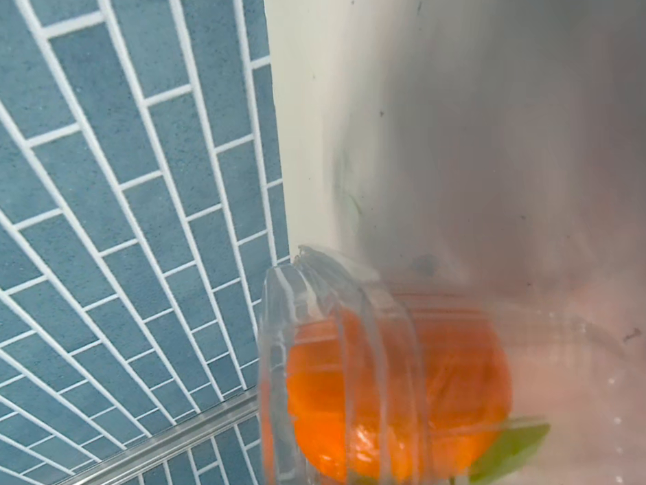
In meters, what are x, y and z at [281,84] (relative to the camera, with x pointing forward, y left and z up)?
(0.306, 0.028, 0.097)

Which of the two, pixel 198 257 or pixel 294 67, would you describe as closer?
pixel 294 67

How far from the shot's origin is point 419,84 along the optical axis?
0.167 metres

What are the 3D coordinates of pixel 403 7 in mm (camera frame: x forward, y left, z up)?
(160, -27, 74)

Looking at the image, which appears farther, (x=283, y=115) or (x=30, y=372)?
(x=30, y=372)

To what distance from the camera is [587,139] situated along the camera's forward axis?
11.3 centimetres

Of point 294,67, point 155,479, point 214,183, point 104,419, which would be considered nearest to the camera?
point 294,67

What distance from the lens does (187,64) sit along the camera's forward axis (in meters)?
0.317

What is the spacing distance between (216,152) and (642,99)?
0.328 metres

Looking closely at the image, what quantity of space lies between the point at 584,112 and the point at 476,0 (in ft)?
0.137

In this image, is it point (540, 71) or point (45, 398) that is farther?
point (45, 398)

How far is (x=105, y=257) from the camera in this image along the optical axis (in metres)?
0.407

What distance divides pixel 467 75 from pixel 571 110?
0.037 m

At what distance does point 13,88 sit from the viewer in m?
0.271

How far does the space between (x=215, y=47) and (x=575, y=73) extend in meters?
0.263

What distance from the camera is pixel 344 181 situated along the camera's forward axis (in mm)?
269

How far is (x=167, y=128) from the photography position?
0.345 meters

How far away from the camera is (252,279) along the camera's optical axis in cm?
54.4

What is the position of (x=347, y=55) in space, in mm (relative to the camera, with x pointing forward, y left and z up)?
(209, -10, 78)

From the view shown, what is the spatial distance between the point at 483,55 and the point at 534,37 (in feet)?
0.062

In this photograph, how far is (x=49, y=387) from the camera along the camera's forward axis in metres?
0.500

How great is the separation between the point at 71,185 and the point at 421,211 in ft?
0.893

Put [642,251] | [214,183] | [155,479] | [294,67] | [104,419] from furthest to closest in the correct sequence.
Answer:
1. [155,479]
2. [104,419]
3. [214,183]
4. [294,67]
5. [642,251]
